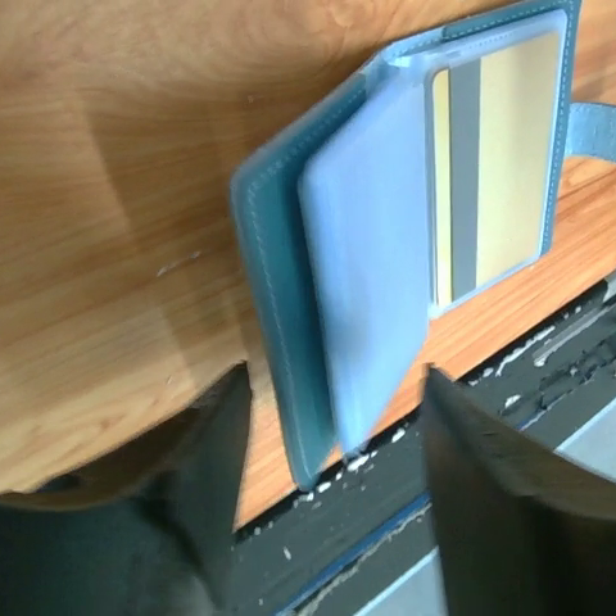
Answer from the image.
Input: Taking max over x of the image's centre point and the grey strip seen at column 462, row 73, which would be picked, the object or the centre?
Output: the object
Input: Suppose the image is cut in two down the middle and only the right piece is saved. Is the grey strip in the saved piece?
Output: yes
